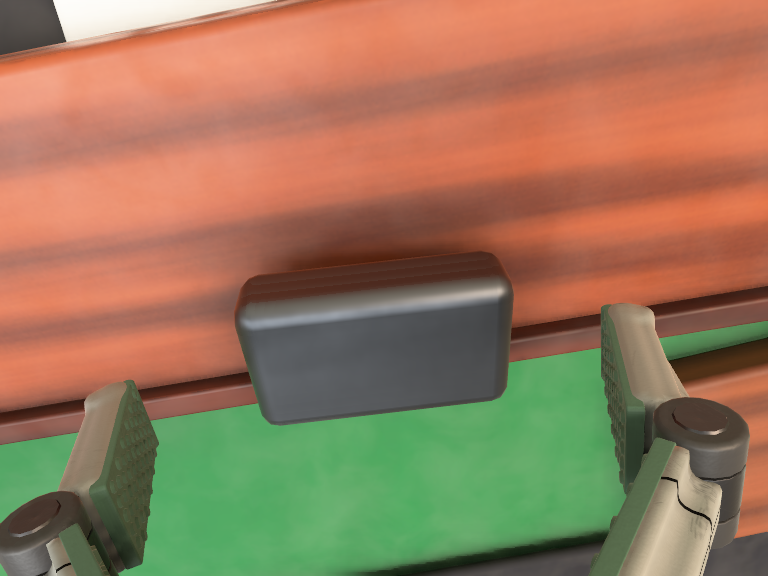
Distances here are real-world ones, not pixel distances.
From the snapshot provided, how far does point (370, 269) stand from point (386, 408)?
0.056 meters

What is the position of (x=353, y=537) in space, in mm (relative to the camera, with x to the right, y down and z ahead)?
(-21, 176, 360)

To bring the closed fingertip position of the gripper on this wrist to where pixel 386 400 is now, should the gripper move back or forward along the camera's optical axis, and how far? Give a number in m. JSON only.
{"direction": "forward", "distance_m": 0.041}

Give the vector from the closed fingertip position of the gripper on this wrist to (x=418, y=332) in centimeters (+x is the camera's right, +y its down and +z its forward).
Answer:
(1.6, -1.1, 2.4)

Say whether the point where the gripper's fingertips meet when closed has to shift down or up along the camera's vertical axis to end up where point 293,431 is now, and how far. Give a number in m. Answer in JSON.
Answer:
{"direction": "down", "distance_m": 0.064}

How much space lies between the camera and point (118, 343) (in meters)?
0.230

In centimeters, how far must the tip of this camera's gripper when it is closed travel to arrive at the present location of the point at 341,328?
2.6

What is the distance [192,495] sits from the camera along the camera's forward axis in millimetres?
341

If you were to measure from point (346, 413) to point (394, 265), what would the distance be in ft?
0.201

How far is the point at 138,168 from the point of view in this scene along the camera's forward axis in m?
0.187

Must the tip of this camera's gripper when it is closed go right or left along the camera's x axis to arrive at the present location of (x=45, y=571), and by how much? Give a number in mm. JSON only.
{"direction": "left", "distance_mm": 61}

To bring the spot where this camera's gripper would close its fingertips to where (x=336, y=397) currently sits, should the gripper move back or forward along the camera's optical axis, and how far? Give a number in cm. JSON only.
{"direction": "forward", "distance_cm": 3.8}

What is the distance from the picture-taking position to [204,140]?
0.600ft

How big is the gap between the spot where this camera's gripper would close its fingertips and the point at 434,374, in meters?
0.043

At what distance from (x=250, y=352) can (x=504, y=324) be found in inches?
3.56

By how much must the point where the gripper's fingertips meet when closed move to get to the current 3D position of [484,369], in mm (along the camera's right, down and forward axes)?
(42, 4, 36)

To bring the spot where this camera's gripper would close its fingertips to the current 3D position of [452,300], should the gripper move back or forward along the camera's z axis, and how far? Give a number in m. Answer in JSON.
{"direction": "forward", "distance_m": 0.019}

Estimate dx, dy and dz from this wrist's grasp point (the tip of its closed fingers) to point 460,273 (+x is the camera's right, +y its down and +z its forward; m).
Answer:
(0.031, -0.032, 0.024)

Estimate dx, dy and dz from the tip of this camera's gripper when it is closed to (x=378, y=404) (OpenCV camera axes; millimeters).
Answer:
(2, 18, 42)

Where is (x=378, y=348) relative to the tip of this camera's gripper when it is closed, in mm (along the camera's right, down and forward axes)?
(2, -5, 27)
